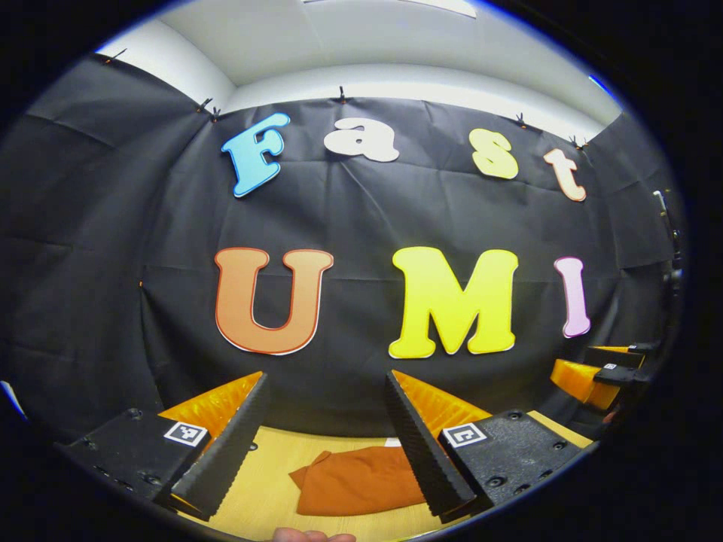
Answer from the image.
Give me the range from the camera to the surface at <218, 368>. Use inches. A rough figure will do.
21 in.
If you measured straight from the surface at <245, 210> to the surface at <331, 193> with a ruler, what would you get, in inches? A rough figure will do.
10 in.
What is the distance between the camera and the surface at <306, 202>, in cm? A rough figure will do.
64 cm.
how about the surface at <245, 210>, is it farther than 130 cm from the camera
No.
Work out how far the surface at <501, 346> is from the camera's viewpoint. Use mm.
604 mm.
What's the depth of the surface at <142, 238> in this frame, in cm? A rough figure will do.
50 cm.
